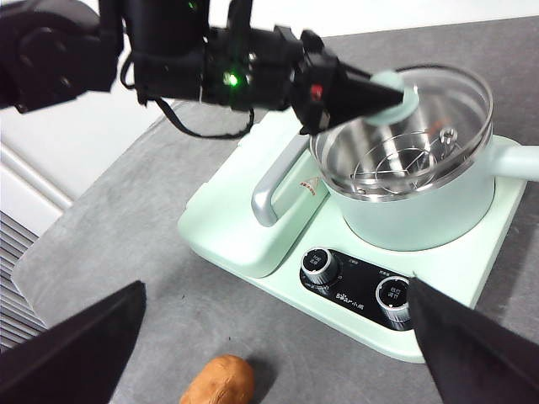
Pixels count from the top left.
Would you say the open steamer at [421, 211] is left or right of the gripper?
right
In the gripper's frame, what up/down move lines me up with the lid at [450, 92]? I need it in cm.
up 3.8
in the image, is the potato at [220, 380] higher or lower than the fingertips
lower
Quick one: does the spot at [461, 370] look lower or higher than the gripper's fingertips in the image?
lower
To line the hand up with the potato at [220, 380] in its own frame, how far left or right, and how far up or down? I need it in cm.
left 5.5 and down 22.6
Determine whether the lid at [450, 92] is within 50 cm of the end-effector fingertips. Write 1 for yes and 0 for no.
1
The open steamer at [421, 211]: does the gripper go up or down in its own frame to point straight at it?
down
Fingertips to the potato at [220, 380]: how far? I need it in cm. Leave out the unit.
29.3
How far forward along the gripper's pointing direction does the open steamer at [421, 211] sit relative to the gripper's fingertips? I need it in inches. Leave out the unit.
7.4
